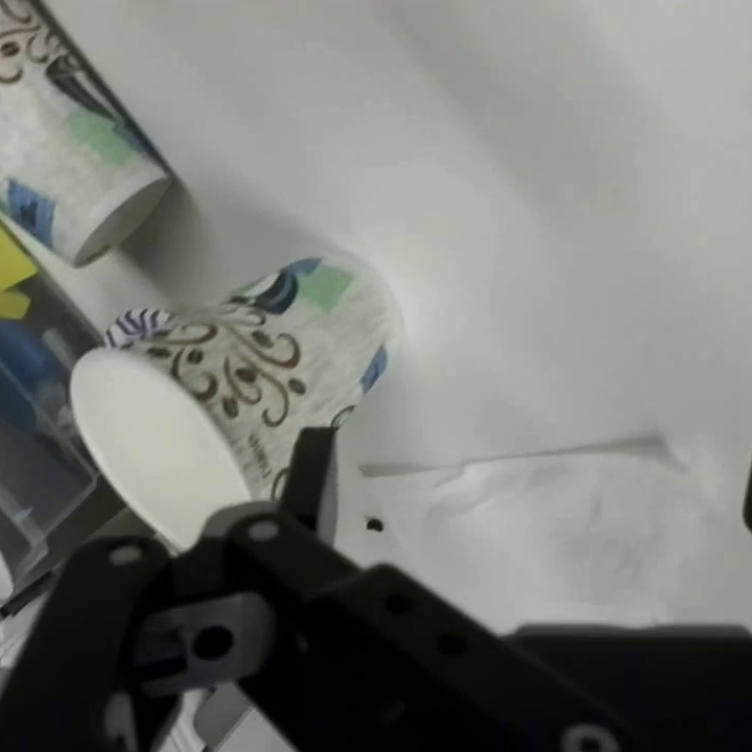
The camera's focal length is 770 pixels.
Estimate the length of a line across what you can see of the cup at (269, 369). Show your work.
Actual size ≈ 14.3 cm
Opposite edges: (96, 462), (395, 302)
Size in the image = √((395 - 96)² + (462 - 302)²) = 339 px
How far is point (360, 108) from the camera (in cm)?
27.8
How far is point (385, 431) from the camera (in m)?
0.368
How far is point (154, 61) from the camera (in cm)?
32.4
